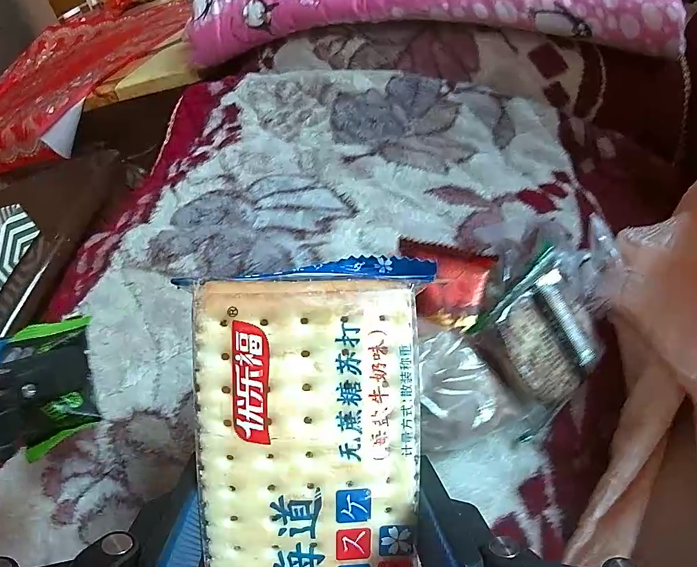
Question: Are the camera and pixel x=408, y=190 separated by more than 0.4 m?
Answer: No.

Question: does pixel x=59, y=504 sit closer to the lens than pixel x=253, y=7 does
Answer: Yes.

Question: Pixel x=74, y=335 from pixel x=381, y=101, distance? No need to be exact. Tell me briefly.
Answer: The distance from pixel x=74, y=335 to pixel x=381, y=101 is 0.31 m.

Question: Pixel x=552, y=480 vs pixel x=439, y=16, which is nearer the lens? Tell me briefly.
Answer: For pixel x=552, y=480 versus pixel x=439, y=16, closer to the camera is pixel x=552, y=480.

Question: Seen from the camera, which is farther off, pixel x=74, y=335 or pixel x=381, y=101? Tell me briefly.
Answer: Seen from the camera, of pixel x=74, y=335 and pixel x=381, y=101 the further one is pixel x=381, y=101.

